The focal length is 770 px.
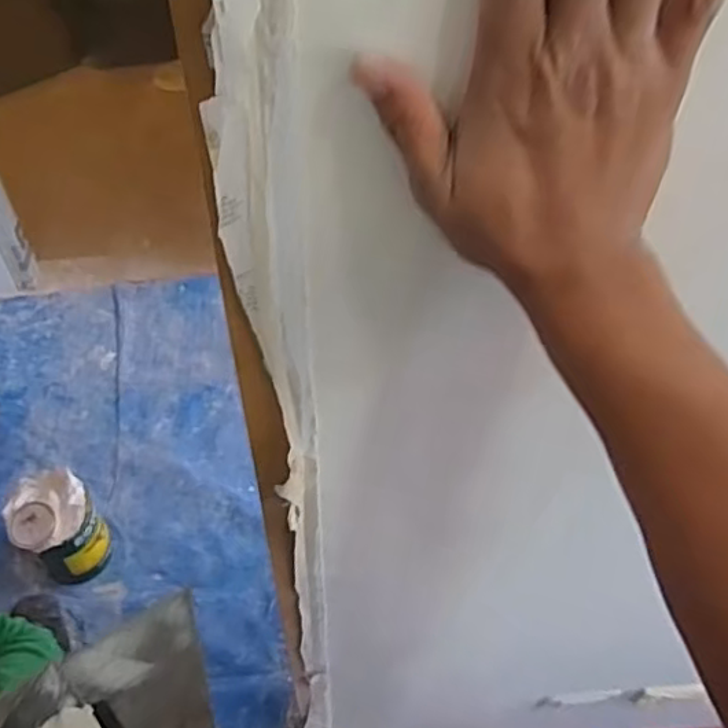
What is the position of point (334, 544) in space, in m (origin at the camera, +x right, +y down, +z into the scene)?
(-0.028, 0.157, 0.663)

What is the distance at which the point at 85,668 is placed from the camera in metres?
0.412

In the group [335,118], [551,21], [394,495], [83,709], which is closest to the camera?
[551,21]

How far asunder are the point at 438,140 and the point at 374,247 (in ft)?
0.267

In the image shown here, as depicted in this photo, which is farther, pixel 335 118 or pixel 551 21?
pixel 335 118

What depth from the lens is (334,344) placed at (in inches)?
17.49

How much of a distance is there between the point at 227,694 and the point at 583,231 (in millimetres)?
1392

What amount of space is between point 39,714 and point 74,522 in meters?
1.113

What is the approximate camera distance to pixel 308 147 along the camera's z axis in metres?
0.337

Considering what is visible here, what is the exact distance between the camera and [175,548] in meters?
1.633

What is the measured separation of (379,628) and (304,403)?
44.3 cm

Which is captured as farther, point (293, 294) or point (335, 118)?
point (293, 294)

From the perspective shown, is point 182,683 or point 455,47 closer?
point 455,47

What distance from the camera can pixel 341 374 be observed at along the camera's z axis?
18.41 inches

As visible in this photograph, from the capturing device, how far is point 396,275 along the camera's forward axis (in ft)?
1.320

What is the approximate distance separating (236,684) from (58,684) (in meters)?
1.185

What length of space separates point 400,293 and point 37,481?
51.57 inches

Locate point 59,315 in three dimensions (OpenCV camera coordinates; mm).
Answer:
(-826, -131, 1987)

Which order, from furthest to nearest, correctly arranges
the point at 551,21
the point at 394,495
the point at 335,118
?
1. the point at 394,495
2. the point at 335,118
3. the point at 551,21

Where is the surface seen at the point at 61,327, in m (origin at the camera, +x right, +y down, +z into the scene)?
(-0.813, -0.097, 1.964)

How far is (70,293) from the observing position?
80.92 inches

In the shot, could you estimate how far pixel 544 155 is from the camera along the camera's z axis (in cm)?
31.6

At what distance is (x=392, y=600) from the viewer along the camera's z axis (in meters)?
0.773
